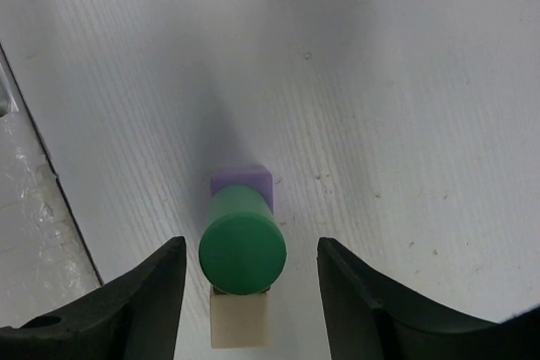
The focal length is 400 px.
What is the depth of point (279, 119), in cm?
21.4
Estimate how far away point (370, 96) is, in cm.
21.5
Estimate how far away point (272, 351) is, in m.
0.235
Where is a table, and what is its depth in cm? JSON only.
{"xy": [412, 91], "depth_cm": 21.7}
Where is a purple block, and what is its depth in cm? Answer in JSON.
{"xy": [248, 181], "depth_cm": 19.0}
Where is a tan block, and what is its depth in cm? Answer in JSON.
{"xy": [240, 322], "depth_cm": 20.0}
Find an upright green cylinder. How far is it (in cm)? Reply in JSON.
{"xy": [243, 252], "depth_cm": 12.8}
